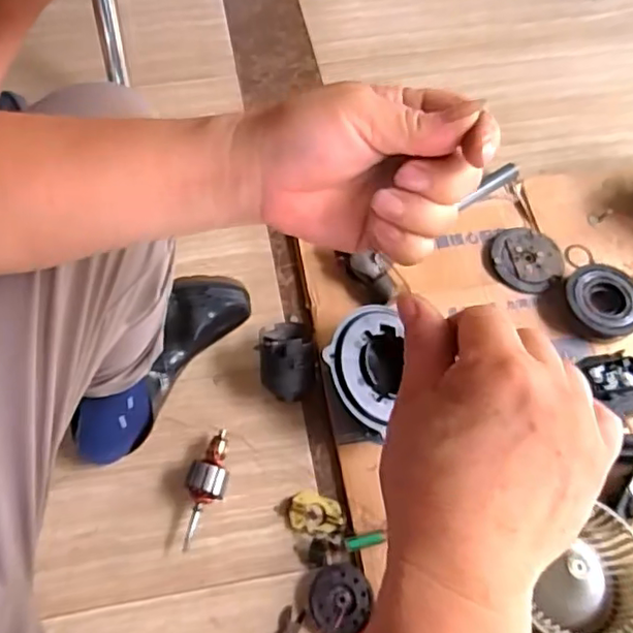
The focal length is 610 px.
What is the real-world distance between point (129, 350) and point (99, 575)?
31.2 centimetres

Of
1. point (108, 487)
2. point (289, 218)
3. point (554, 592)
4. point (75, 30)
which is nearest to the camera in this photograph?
point (289, 218)

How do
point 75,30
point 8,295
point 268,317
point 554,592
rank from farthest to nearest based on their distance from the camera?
point 75,30, point 268,317, point 554,592, point 8,295

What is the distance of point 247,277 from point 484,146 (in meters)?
0.652

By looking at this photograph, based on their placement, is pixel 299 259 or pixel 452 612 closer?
pixel 452 612

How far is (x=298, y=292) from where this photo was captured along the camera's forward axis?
0.889 m

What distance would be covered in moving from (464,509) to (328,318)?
2.051ft

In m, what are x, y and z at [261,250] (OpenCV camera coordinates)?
(-0.085, -0.103, 0.911)

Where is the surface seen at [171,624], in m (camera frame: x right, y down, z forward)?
(-0.165, 0.339, 0.722)

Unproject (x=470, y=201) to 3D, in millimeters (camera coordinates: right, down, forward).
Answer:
(235, -181, 946)

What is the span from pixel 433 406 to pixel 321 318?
2.000 feet

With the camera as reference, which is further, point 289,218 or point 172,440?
point 172,440

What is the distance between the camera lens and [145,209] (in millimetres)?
320

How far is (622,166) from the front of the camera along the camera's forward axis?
3.369ft

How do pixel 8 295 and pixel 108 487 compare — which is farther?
pixel 108 487

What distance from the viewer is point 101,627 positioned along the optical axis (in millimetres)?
714

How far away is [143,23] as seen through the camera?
1.174m

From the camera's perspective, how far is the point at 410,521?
248 mm

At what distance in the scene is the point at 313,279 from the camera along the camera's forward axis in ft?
2.915

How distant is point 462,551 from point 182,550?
58.1 cm

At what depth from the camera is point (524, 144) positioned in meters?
1.038

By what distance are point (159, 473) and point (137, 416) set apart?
0.093 m

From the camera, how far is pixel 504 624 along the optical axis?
0.239 m
